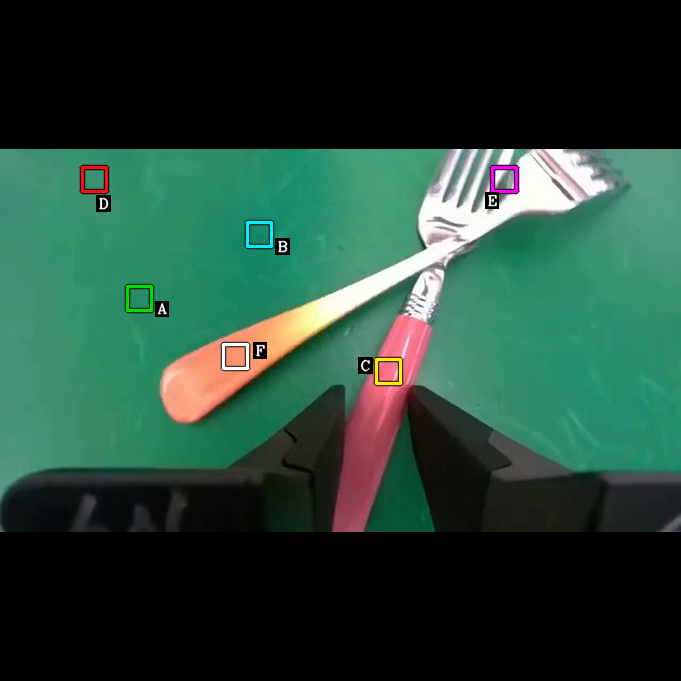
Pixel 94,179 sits 14.1 cm from the camera.
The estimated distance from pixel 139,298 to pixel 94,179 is 6.0 cm.
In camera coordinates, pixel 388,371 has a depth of 11.0 cm.
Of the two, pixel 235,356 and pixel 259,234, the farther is pixel 259,234.
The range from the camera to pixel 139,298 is 12.5 cm.
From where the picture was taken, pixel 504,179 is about 12.9 cm away.
